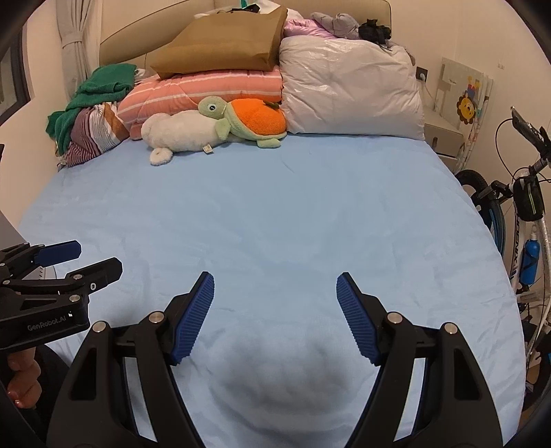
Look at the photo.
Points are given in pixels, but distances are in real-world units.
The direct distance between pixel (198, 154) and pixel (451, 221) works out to 63.2 cm.
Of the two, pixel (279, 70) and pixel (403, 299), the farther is pixel (279, 70).
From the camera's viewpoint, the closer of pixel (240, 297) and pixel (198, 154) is pixel (240, 297).
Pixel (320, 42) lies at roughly 42.6 cm from the camera.
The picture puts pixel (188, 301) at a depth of 8.9 cm.
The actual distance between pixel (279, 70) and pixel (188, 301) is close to 66.7 cm.
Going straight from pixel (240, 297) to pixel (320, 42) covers 64.1 cm.
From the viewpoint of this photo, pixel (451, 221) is 33.7 cm away.
